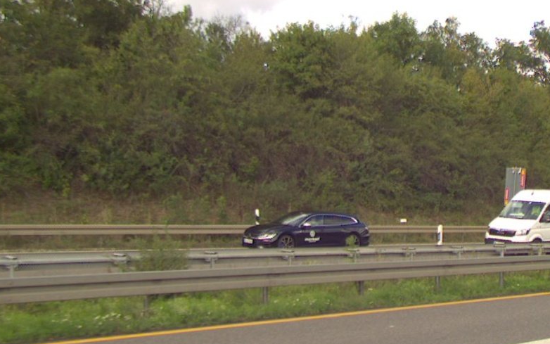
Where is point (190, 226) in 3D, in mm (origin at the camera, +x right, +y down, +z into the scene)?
(-2893, 1866, 25167)

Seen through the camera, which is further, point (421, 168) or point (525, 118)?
point (525, 118)

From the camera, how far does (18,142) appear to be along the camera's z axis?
84.1 ft

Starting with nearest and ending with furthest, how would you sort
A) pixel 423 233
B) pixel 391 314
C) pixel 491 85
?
pixel 391 314
pixel 423 233
pixel 491 85

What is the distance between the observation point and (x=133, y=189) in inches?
1082

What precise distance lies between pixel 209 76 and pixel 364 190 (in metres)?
9.29

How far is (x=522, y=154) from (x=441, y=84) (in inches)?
260

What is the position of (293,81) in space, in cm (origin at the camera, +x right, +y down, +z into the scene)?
(106, -445, 3624)

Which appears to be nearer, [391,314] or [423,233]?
[391,314]

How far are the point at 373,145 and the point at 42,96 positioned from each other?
50.5ft

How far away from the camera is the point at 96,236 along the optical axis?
23.9 meters

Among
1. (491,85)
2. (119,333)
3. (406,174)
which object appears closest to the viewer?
(119,333)

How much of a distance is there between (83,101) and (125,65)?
207 inches

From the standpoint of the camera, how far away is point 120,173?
2695cm

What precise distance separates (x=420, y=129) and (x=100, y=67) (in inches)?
686

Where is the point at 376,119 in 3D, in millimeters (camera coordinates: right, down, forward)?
(5302, -2583, 35958)

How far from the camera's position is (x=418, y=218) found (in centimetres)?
3447

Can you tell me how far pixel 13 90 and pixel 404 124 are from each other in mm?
19828

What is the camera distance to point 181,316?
390 inches

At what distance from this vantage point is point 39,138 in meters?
25.9

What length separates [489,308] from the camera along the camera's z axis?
436 inches

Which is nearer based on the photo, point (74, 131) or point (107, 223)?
point (107, 223)

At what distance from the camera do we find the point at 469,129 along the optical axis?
42.9 m
